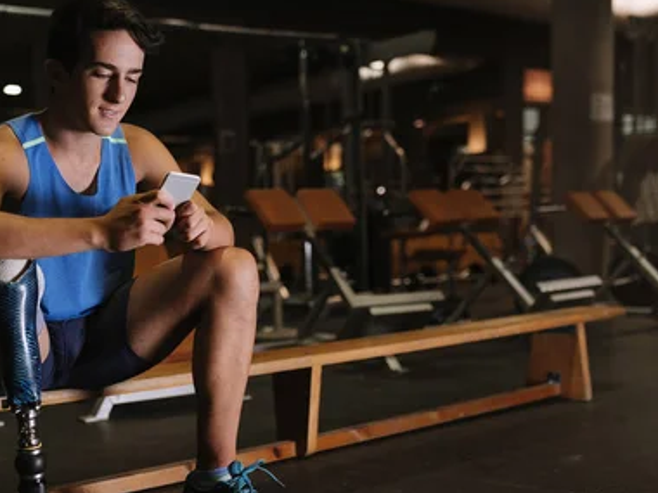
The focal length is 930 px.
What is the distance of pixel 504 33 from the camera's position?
34.4 ft

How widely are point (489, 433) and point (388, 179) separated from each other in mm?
4798

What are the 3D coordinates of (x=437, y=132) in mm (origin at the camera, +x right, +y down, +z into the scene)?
(1636, -1732, 14349)

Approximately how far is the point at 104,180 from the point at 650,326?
14.7 ft

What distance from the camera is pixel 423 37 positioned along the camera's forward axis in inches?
224

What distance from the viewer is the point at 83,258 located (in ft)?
5.86

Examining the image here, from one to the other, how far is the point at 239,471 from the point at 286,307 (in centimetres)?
452

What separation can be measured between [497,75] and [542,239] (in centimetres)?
598

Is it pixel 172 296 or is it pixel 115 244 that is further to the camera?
pixel 172 296

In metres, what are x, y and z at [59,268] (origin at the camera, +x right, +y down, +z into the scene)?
(-0.51, 0.04, 1.75)

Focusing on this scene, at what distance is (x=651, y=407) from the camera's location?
314 cm

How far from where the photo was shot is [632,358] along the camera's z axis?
4.26 m

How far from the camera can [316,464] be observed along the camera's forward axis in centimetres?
239

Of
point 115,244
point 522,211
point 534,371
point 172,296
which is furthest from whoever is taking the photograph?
point 522,211

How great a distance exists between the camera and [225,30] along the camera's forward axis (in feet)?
17.2

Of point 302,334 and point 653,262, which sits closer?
point 302,334

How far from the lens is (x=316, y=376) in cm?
238

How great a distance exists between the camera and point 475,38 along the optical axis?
10139 millimetres

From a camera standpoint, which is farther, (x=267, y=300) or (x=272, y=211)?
(x=267, y=300)

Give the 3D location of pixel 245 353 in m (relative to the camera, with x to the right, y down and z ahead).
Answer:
(-0.17, 0.21, 1.83)

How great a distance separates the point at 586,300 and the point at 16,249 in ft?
12.2

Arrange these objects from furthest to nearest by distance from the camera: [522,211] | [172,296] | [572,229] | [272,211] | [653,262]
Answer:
[522,211]
[572,229]
[653,262]
[272,211]
[172,296]

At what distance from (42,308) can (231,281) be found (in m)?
0.36
